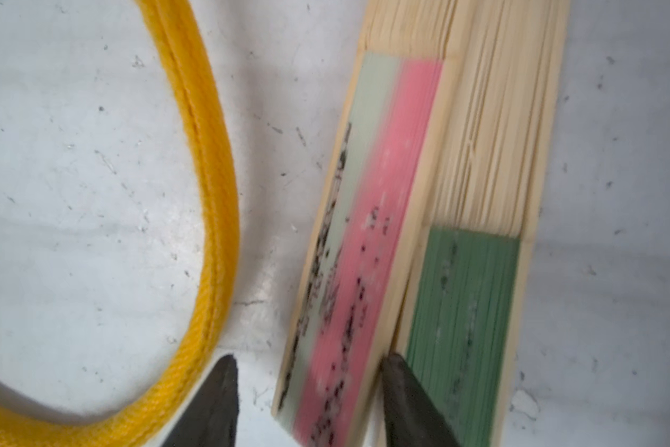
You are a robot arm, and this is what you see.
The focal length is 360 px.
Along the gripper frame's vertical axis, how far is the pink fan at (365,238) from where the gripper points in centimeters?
up 3.2
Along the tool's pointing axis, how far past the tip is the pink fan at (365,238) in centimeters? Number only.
1.2
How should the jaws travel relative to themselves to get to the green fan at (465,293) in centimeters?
right 3.8, then up 2.1, then forward 0.6
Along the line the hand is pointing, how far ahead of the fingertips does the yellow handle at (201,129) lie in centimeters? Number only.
2.9
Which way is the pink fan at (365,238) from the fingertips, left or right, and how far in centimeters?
right 1.3
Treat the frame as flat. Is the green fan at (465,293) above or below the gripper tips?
above
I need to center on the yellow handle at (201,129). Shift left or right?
left
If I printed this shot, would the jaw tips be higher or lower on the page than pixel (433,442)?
higher
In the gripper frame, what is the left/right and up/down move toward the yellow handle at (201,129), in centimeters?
left 3.1, then up 5.4
